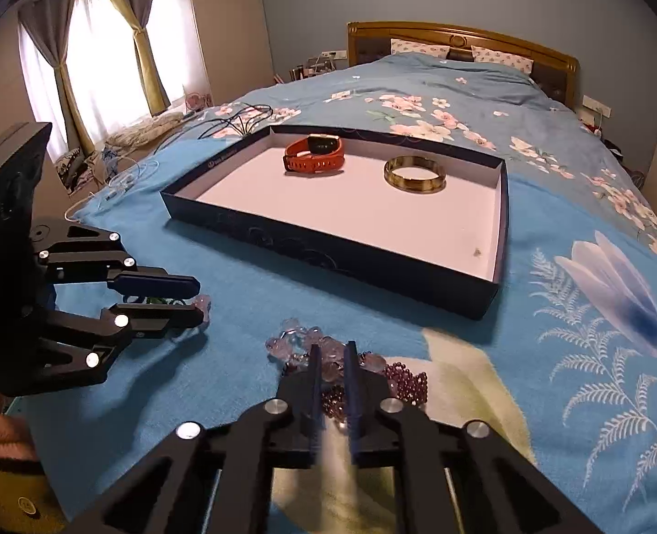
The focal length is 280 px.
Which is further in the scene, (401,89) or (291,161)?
(401,89)

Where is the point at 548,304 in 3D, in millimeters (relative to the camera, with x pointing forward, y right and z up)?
(143, 146, -23)

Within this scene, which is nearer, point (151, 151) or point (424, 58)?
point (424, 58)

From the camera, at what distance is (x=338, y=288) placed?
0.17 metres

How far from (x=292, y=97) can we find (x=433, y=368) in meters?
1.18

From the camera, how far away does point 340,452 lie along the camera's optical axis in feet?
0.34

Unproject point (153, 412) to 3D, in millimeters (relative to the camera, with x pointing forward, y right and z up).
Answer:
(120, -100, -80)

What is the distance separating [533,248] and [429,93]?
86.9 centimetres

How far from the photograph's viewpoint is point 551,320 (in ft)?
0.44

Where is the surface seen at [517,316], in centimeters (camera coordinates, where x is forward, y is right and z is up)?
(14.1, 11.5, -2.8)

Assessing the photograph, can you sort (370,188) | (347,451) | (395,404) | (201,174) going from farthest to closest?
1. (201,174)
2. (370,188)
3. (347,451)
4. (395,404)

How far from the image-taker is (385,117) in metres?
0.53

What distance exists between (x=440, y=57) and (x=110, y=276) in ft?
7.03

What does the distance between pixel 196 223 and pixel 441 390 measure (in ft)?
0.77

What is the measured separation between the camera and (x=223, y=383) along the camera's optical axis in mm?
133

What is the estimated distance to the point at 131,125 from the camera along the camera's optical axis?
171.1cm

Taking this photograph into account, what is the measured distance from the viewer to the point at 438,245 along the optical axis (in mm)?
190

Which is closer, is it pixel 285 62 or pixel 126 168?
pixel 126 168

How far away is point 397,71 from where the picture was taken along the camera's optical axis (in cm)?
130.3

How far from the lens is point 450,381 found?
0.12m

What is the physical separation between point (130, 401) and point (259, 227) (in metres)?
0.14

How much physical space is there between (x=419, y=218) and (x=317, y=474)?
0.19 meters

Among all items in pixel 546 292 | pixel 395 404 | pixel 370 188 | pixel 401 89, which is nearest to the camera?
pixel 395 404
